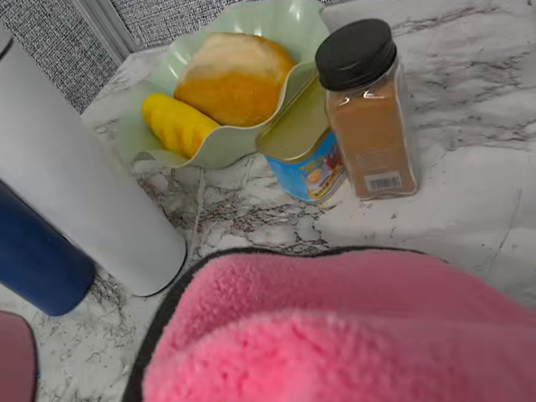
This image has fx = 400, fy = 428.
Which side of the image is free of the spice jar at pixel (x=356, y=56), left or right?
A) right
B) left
B)
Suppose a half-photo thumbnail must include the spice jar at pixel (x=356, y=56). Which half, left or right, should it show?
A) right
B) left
A)
